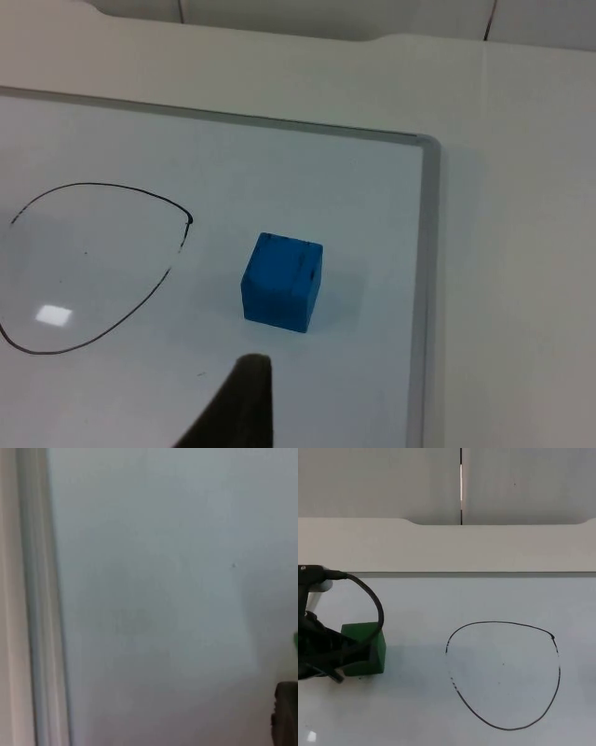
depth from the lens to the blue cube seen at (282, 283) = 0.392 m.
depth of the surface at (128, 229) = 0.490 m.
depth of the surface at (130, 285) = 0.452 m.
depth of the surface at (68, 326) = 0.430 m.
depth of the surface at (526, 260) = 0.468 m.
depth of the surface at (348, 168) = 0.536 m.
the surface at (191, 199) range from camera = 0.511 m.
